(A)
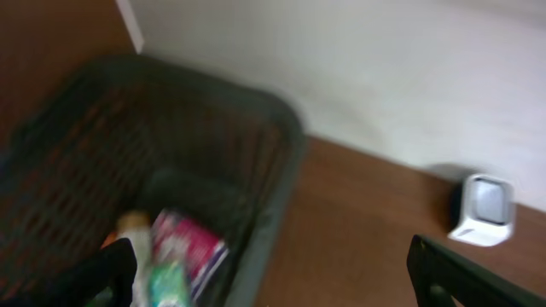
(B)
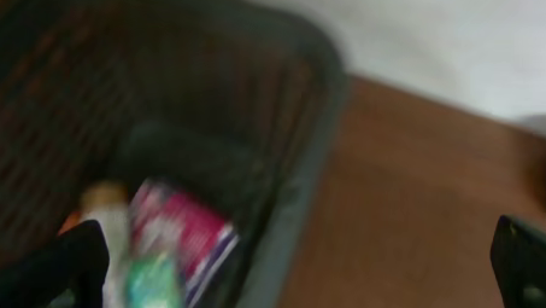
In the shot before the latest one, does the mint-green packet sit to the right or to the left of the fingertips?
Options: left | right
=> left
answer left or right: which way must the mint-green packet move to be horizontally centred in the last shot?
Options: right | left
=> right
